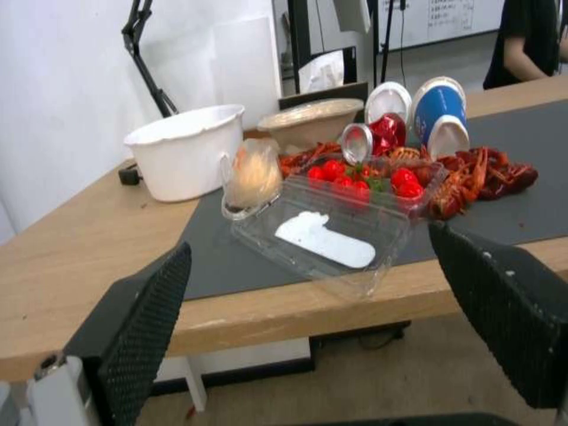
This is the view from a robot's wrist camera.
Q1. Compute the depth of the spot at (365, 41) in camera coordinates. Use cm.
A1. About 245.4 cm

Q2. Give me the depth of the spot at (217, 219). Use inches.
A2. About 16.3 in

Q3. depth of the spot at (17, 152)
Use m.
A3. About 0.833 m

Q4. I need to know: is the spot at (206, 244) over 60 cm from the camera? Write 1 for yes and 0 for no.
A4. 0

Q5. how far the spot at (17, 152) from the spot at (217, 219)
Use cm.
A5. About 82.7 cm

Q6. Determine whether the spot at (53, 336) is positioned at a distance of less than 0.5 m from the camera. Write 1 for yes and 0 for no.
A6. 1

